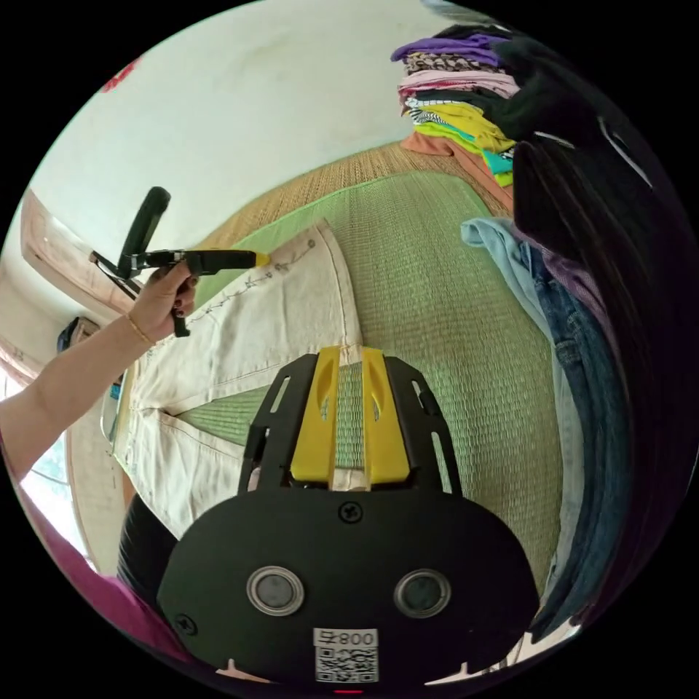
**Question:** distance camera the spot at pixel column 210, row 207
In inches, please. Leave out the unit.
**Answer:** 19.3

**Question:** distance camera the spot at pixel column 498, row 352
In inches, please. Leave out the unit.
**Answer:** 5.3

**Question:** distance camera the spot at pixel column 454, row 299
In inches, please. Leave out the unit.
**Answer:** 6.4

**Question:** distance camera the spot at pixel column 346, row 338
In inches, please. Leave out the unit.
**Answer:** 7.4

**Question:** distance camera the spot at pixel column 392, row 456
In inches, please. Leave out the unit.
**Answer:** 2.5

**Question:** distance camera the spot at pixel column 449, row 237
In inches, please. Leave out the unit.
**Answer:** 7.3

